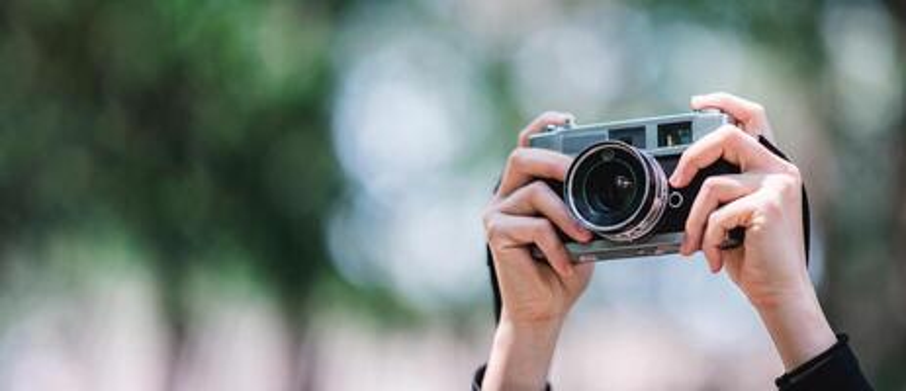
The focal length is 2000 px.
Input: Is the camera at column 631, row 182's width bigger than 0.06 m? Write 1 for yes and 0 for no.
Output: 1
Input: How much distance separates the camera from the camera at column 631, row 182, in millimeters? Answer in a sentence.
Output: The camera at column 631, row 182 lies at roughly 1249 mm from the camera.
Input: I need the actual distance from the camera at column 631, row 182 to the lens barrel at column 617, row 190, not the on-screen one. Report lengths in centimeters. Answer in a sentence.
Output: The real-world distance between the camera at column 631, row 182 and the lens barrel at column 617, row 190 is approximately 1.1 cm.
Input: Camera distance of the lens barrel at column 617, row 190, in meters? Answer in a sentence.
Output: From the viewpoint of this photo, the lens barrel at column 617, row 190 is 1.255 m away.
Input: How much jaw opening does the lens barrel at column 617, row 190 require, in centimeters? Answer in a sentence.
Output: The lens barrel at column 617, row 190 has a width of 6.4 cm.
